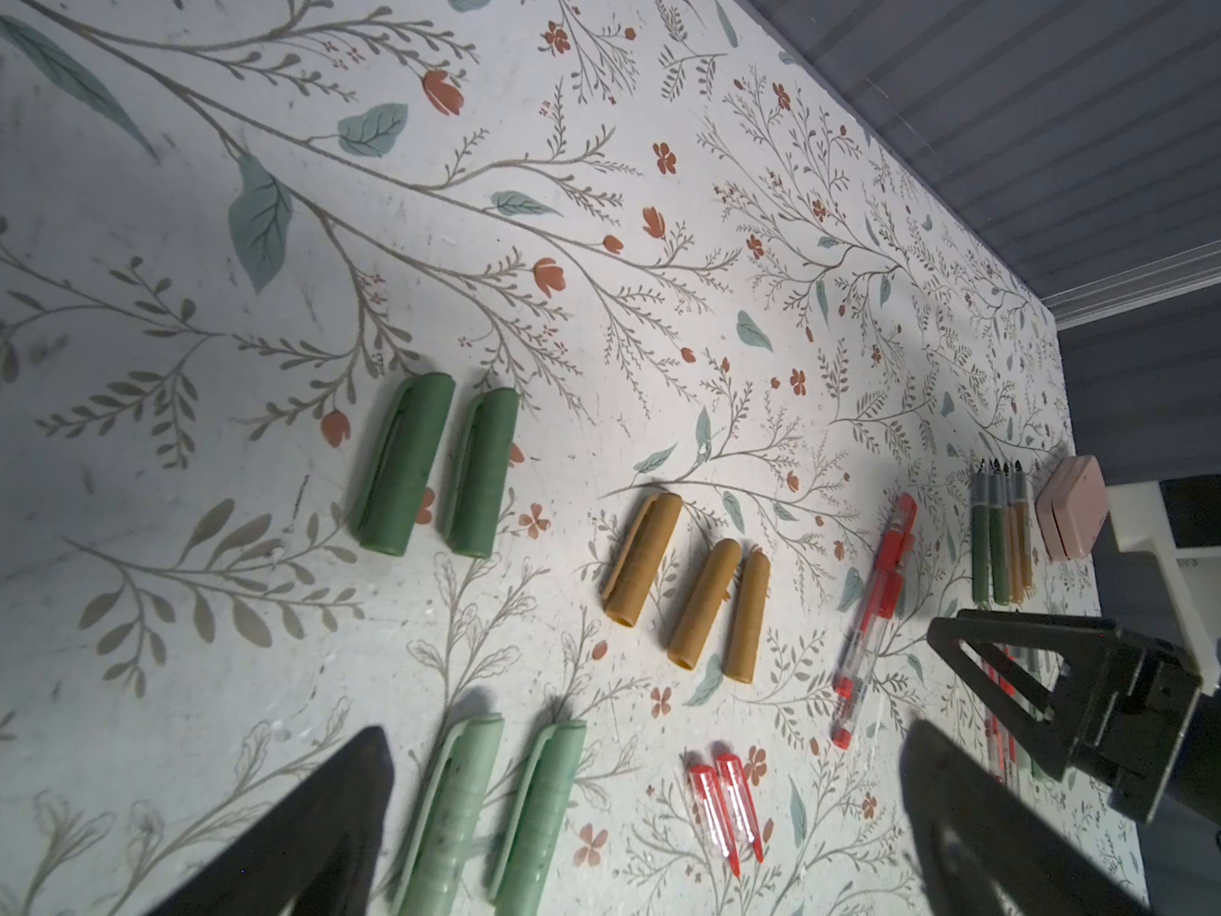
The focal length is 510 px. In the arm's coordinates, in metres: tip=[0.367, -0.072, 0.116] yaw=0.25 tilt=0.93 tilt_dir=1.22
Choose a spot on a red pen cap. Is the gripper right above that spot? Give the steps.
Red pen cap: at (700, 774)
Where the gripper would land: (461, 683)
Offset right in the picture: about 0.104 m
Offset up in the picture: about -0.042 m
Picture right, in the arm's axes = (cos(yaw), sin(yaw)) = (cos(0.25), sin(0.25)) = (0.969, 0.247)
Picture up, in the arm's axes = (-sin(yaw), cos(yaw)) = (-0.247, 0.969)
Move = offset right * picture right + offset up * picture up = 0.104 * (0.969, 0.247) + (-0.042) * (-0.247, 0.969) = (0.111, -0.015) m
New position = tip + move = (0.367, -0.072) + (0.111, -0.015) = (0.478, -0.087) m
Distance to move = sqrt(0.111^2 + (-0.015)^2) = 0.112 m
Lined up (within 0.02 m)? 0.112 >= 0.02, so no
